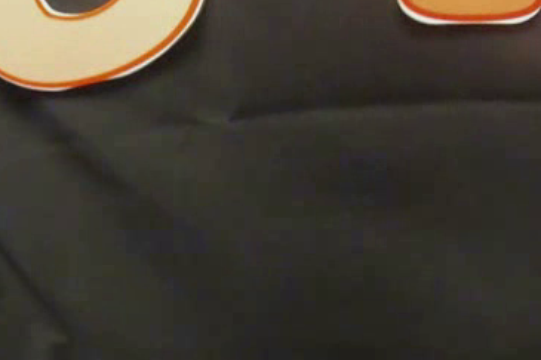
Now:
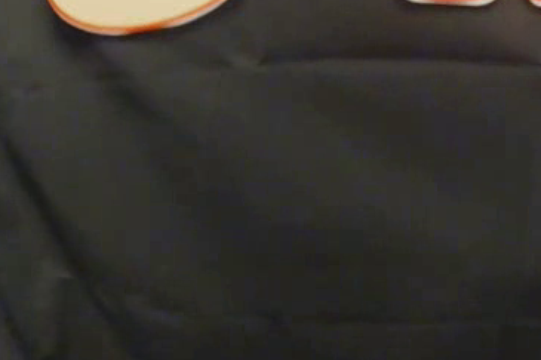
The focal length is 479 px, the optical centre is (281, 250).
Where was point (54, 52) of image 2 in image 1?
out of view
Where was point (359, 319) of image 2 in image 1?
out of view
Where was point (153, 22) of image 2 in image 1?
[98, 73]
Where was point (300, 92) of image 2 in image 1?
[287, 151]
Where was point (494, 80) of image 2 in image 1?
[534, 122]
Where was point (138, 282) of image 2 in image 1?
[132, 354]
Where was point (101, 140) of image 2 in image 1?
[64, 212]
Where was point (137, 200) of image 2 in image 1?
[115, 276]
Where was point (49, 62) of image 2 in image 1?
out of view
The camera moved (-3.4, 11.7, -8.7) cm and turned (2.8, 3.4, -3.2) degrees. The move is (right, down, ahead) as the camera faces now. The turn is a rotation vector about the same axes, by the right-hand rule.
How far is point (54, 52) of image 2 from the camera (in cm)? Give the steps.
Match in image 1: out of view, so can't triangulate
Depth ≈ 48.7 cm
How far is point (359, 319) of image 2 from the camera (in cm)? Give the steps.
Match in image 1: out of view, so can't triangulate
Depth ≈ 62.7 cm
